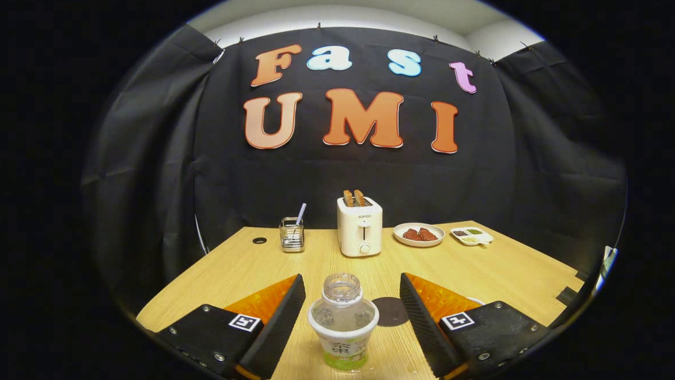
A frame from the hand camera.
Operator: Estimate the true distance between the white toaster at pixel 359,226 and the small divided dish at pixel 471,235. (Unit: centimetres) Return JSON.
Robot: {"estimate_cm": 43.9}
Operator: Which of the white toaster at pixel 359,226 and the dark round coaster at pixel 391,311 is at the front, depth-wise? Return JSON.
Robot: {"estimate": "dark round coaster"}
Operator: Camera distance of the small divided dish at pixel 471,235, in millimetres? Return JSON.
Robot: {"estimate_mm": 541}
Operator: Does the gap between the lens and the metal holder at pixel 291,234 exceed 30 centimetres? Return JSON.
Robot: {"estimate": true}
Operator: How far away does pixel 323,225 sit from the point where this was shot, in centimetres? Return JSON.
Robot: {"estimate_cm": 79.3}
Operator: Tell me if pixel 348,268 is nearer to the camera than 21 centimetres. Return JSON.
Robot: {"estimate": false}
